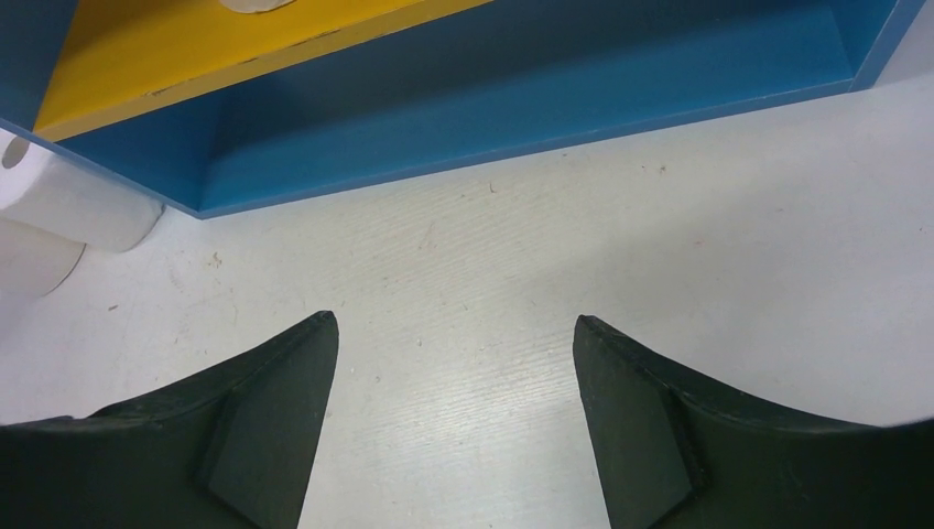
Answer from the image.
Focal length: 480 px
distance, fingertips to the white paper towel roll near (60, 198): 42.1 cm
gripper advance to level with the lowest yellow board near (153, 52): 20.1 cm
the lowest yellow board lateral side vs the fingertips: left
